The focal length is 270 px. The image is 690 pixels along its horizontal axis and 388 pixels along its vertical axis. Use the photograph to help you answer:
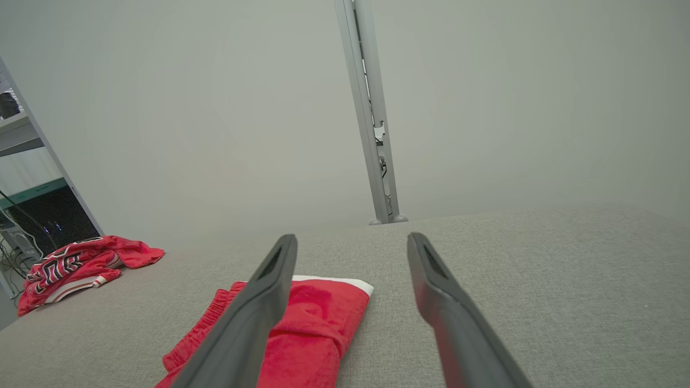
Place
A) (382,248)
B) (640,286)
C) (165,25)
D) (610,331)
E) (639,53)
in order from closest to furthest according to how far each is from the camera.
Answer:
(610,331) → (640,286) → (382,248) → (639,53) → (165,25)

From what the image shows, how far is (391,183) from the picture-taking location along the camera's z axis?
0.713m

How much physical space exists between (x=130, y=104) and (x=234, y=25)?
14.85 inches

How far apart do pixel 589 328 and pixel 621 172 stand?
60.1cm

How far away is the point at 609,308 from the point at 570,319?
37 mm

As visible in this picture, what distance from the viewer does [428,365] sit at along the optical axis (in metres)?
0.206

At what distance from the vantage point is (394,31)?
0.581 metres

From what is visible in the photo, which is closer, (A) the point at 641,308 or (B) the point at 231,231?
(A) the point at 641,308

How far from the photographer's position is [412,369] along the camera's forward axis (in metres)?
0.205

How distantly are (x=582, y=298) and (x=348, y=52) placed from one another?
0.588m

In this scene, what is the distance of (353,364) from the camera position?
0.220 meters

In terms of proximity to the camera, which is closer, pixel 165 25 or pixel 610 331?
pixel 610 331

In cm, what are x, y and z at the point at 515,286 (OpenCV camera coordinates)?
(16.5, 9.0, 26.3)

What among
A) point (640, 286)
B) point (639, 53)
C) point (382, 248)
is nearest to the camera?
point (640, 286)

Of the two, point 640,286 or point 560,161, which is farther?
point 560,161

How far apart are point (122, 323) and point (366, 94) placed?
596 millimetres

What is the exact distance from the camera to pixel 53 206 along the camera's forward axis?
135.2 cm

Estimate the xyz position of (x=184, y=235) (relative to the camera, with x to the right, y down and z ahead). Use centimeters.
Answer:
(-51.4, 13.2, 87.8)

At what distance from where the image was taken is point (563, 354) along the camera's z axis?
0.192 m

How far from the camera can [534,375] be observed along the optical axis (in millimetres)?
183

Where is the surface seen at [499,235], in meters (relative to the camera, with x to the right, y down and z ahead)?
(0.204, 0.055, 0.360)

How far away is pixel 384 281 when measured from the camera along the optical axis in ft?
1.007

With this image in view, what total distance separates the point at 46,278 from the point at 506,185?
3.030ft
